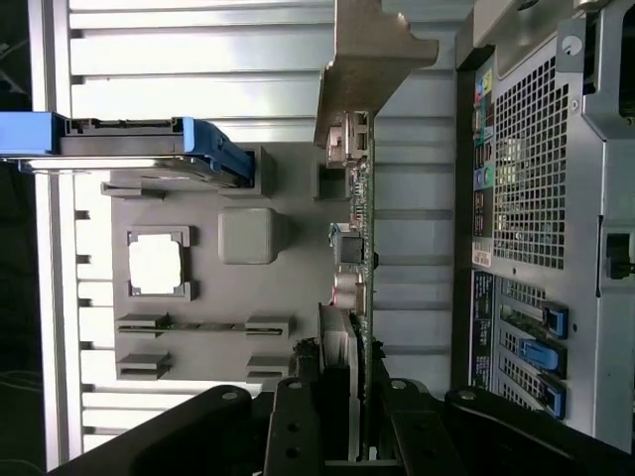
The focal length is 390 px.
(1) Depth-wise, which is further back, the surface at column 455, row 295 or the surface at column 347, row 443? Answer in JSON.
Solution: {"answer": "surface at column 455, row 295"}
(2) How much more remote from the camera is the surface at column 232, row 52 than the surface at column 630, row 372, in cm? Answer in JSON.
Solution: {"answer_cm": 16.8}
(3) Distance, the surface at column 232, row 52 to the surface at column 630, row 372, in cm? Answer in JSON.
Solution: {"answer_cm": 35.0}
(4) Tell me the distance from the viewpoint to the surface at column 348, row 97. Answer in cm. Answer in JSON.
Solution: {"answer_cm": 11.9}
